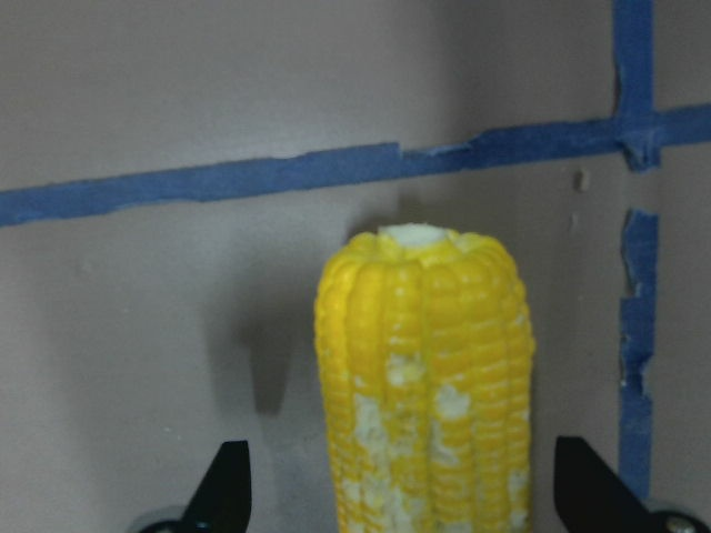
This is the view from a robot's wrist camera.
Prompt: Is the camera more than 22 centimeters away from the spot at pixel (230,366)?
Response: no

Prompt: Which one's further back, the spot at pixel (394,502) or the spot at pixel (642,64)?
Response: the spot at pixel (642,64)

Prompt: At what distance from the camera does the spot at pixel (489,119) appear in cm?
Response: around 13.5 centimeters

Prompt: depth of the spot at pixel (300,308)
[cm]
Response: around 15.0 centimeters

